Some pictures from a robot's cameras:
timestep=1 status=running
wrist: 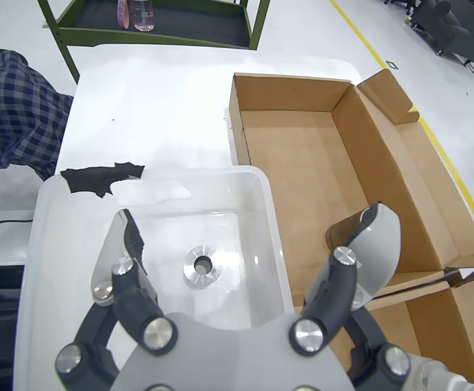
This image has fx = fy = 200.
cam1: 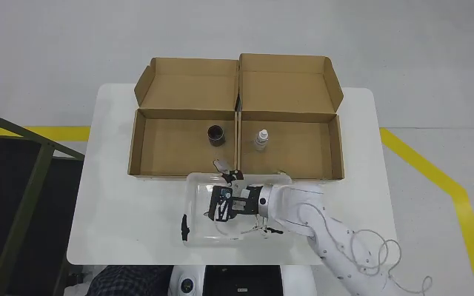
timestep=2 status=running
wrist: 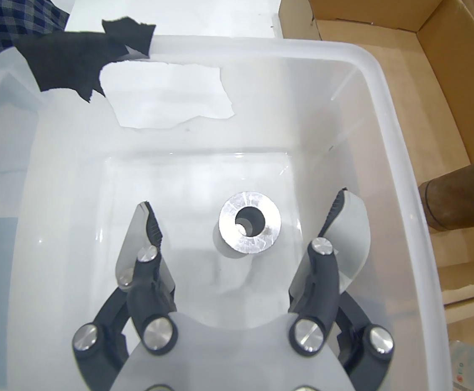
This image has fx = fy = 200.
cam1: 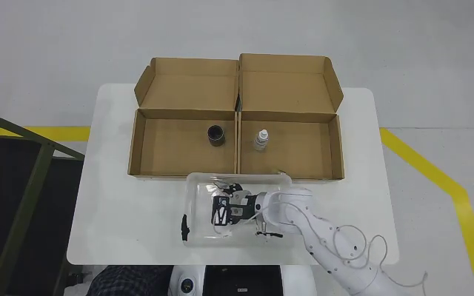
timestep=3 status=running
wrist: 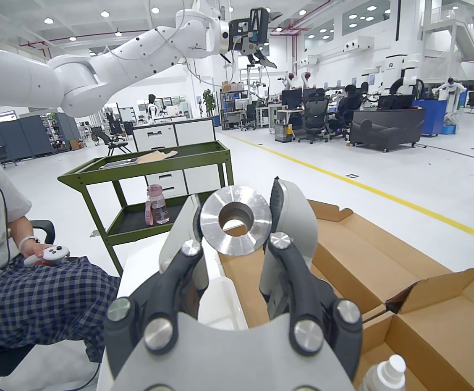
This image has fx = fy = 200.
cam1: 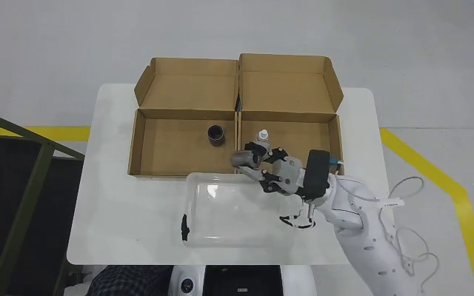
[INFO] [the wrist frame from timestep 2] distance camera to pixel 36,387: 128 millimetres.
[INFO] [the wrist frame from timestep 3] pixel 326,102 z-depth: 3852 millimetres.
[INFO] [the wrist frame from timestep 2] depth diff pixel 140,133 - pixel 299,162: -28 millimetres.
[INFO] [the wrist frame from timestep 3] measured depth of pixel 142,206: 1270 millimetres.
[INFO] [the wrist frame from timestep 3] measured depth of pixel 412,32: 4407 millimetres.
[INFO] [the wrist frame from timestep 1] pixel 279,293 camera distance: 161 millimetres.
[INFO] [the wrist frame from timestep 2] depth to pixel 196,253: 164 millimetres.
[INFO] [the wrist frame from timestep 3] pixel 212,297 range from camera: 354 millimetres.
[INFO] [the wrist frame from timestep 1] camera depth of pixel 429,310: 226 millimetres.
